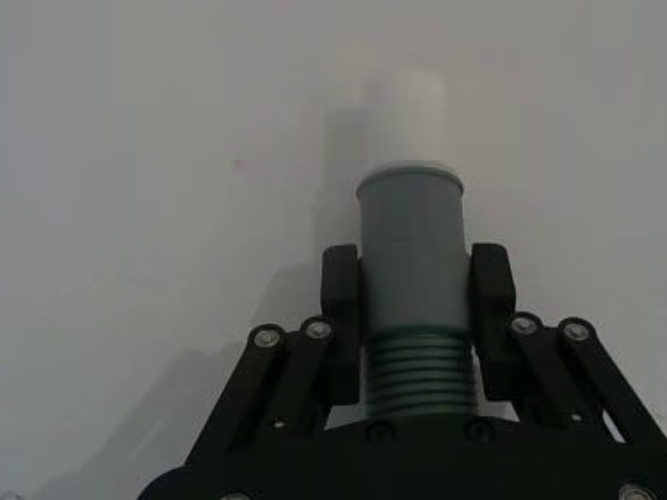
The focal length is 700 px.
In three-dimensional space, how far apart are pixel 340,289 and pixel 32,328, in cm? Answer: 7.9 centimeters.
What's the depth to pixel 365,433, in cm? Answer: 10.7 centimeters.
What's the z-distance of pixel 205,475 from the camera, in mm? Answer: 104 millimeters.
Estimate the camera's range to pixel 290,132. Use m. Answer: 0.192 meters.
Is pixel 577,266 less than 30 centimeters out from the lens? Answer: Yes.
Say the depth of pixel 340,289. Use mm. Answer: 148 millimeters.
